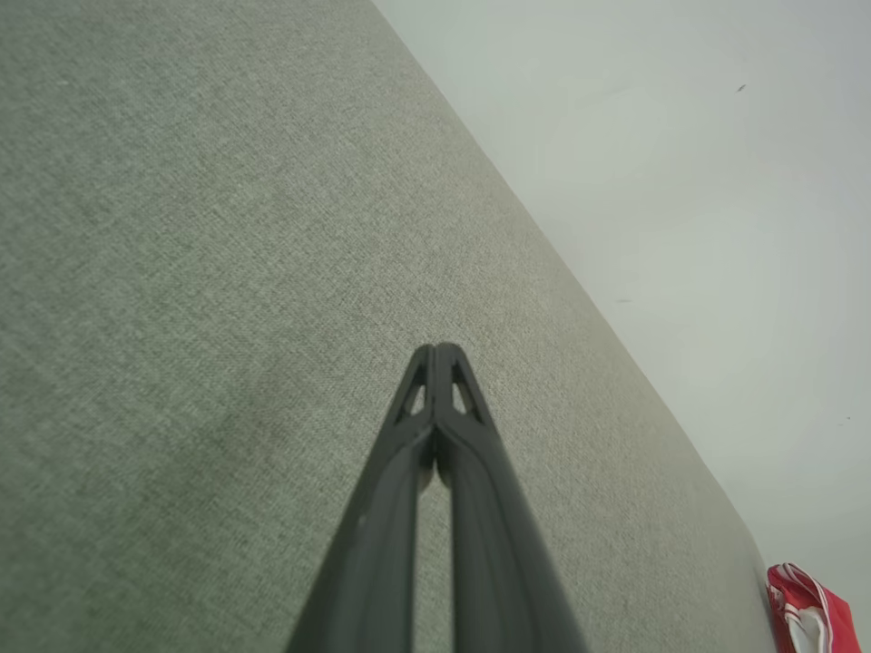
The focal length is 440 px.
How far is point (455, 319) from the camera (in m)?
0.216
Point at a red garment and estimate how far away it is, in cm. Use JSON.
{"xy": [814, 628], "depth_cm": 41.5}
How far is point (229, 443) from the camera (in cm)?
12.5
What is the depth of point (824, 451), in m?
0.690
